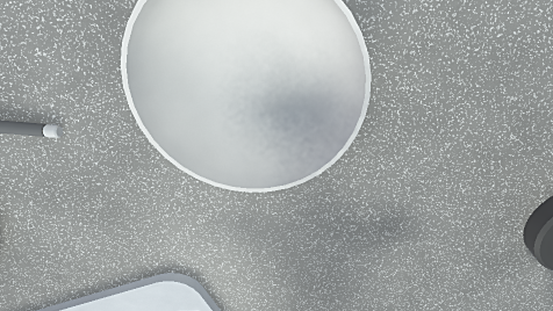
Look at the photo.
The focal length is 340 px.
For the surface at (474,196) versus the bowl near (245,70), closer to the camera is the bowl near (245,70).
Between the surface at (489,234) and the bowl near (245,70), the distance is 10.5 inches.
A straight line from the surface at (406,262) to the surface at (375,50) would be 8.3 inches long.
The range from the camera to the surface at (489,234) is 12.0 inches.
